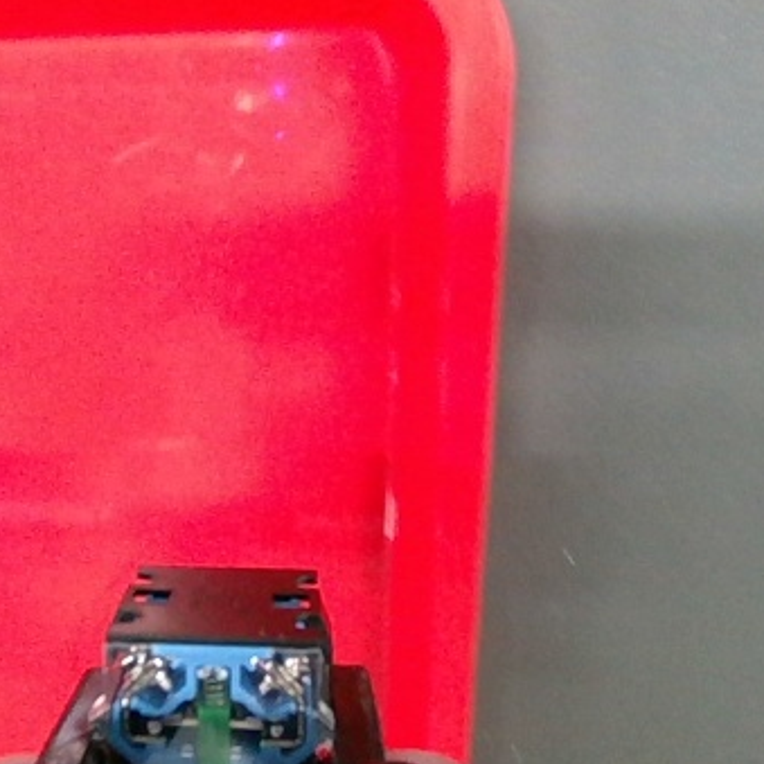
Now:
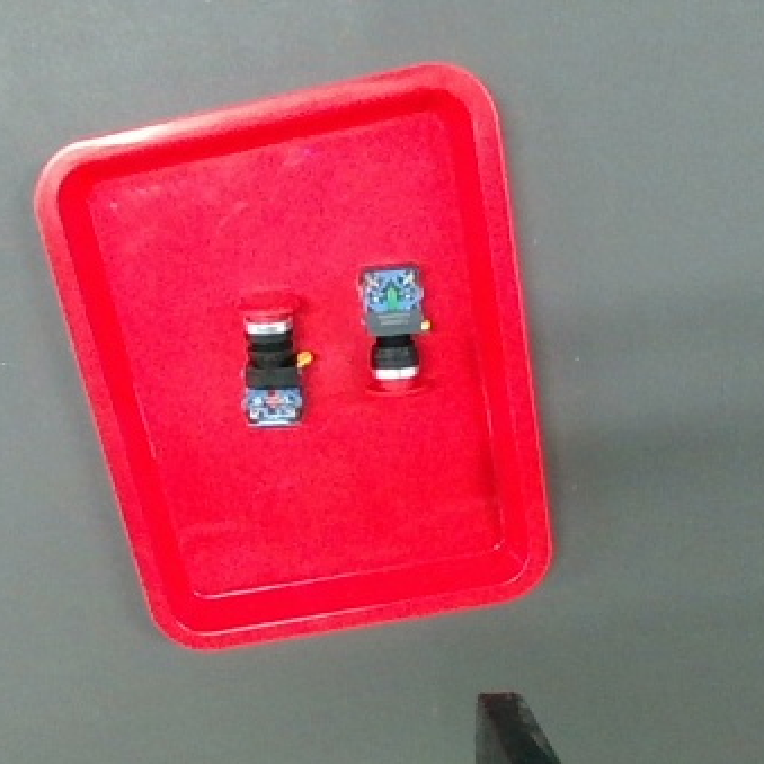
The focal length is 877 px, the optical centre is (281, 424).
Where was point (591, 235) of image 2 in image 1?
[637, 341]
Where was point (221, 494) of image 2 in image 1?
out of view
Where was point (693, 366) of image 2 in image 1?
[761, 597]
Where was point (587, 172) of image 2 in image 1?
[657, 217]
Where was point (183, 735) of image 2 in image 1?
out of view
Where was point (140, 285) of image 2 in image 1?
out of view
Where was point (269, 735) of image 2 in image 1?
out of view
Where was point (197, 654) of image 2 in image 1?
out of view
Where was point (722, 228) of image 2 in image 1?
out of view
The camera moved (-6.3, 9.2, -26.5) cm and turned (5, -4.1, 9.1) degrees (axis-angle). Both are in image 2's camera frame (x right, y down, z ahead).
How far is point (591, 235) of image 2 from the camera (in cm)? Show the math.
Match in image 1: (637, 341)
Lens distortion: small
With the camera's turn undone = (637, 341) rotated by (-5, 4.1, -9.1) degrees = (697, 355)
Disparity in y = 355 - 235 = 120 px
Pixels from centre = 355 - 424 = -69 px
Depth = (focal length * move down - pixels from centre * move ahead) / disparity = (877 * 9.2 - (-69) * (-26.5)) / 120 = (8068.4 - 1828.5) / 120 = 6239.9 / 120 = 52.0 cm
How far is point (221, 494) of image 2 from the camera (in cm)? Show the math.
Match in image 1: out of view, so can't triangulate
Depth: about 58.2 cm
